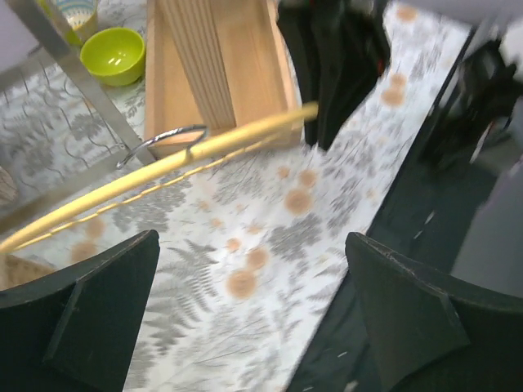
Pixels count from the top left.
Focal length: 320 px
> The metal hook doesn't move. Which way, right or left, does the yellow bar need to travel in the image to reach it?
Left
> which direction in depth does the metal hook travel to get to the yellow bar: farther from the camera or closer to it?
Closer
